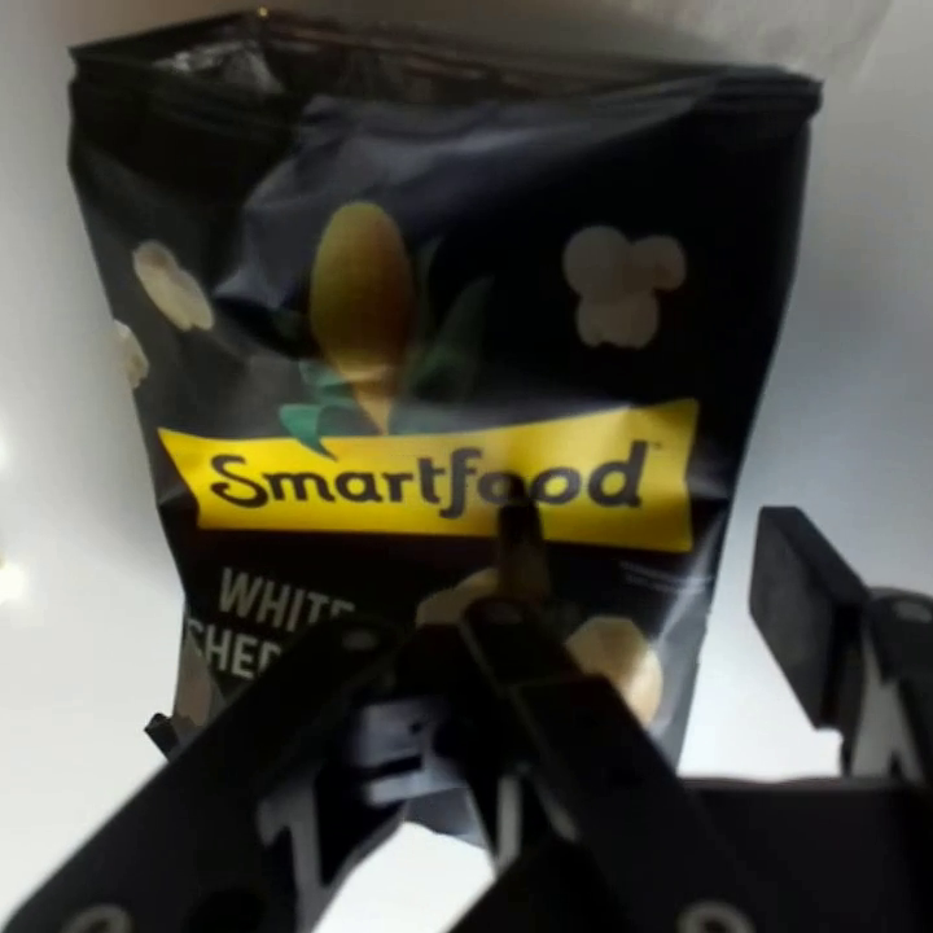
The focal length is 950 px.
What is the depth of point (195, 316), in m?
0.152
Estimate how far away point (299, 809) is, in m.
0.095
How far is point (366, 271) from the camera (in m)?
0.140
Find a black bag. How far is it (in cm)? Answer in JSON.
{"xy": [414, 298], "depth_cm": 14.1}
